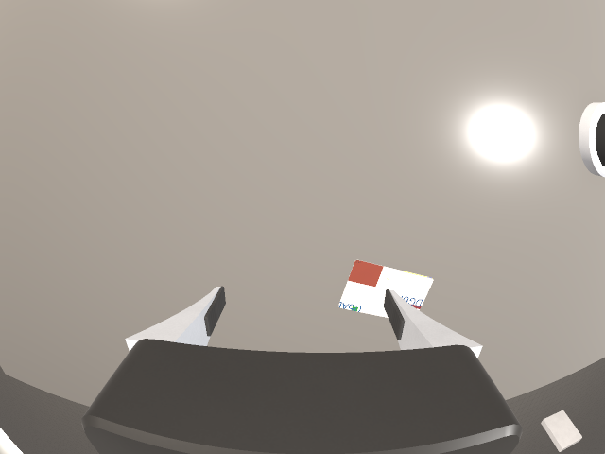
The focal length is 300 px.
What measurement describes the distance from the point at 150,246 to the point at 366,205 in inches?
8.38

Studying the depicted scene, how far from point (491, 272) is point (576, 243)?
14.4 cm

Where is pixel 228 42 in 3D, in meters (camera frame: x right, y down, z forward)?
(-0.064, -0.159, 0.217)

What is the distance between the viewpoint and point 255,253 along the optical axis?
0.27m

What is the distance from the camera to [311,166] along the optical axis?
0.816ft

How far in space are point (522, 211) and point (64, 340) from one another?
61.8 centimetres

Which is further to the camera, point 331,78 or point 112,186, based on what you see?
point 112,186

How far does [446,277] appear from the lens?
27.7 centimetres

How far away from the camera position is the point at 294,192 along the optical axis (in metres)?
0.26

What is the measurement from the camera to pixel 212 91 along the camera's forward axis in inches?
9.07

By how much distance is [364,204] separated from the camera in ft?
0.84

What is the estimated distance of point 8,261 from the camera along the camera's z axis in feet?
0.95

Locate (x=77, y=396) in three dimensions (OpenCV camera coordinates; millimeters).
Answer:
(-406, 305, 367)

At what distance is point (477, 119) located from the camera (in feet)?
0.76

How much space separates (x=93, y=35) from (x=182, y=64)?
0.405 feet

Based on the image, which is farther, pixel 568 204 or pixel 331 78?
pixel 568 204
